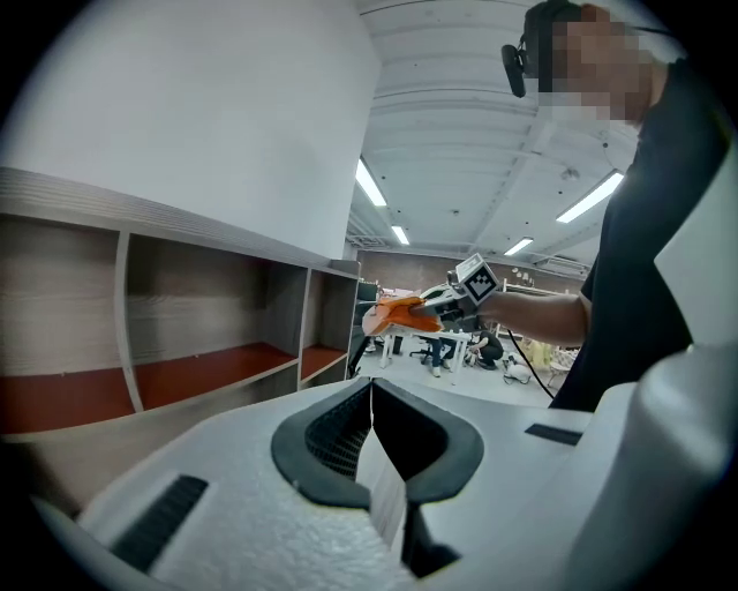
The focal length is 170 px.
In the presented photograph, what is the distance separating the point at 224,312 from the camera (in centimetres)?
31.3

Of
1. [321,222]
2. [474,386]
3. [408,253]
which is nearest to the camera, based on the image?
[321,222]

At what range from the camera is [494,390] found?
218.8cm

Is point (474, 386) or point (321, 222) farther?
point (474, 386)

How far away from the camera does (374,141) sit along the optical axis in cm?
168.1

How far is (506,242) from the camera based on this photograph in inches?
145.25

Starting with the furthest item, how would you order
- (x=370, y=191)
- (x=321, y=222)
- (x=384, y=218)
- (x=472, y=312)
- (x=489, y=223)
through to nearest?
1. (x=384, y=218)
2. (x=489, y=223)
3. (x=370, y=191)
4. (x=321, y=222)
5. (x=472, y=312)

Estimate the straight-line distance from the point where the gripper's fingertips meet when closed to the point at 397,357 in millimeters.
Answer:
3416

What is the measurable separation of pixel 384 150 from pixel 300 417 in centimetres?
224.9

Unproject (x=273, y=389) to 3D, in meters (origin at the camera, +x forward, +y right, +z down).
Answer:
(0.403, -0.254, 0.264)

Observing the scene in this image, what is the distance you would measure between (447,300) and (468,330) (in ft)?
0.323

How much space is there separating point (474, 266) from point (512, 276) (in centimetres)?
534.6

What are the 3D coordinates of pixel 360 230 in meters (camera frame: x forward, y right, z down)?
(4.315, -0.193, -1.580)

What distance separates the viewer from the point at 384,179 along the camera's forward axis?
8.081 ft

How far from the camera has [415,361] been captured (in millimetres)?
3135

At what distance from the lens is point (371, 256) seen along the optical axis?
5.162 m

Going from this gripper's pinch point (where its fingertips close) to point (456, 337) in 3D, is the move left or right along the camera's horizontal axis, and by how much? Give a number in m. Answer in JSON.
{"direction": "right", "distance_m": 1.291}

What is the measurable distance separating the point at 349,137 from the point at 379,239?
409.7cm

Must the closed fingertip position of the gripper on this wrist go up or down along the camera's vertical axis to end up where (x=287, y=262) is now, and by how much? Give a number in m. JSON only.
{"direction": "up", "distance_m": 0.108}

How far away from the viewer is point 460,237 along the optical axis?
4.154 m

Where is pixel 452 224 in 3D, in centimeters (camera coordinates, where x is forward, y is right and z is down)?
(356.6, 190.4, -152.2)

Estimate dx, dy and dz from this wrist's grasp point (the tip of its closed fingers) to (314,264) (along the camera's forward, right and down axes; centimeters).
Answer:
(27.2, -12.9, -11.5)

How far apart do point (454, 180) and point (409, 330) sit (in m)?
2.714

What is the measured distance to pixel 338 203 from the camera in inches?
25.45

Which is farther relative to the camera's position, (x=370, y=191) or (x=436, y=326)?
(x=370, y=191)

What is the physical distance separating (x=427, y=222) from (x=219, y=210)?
13.514ft
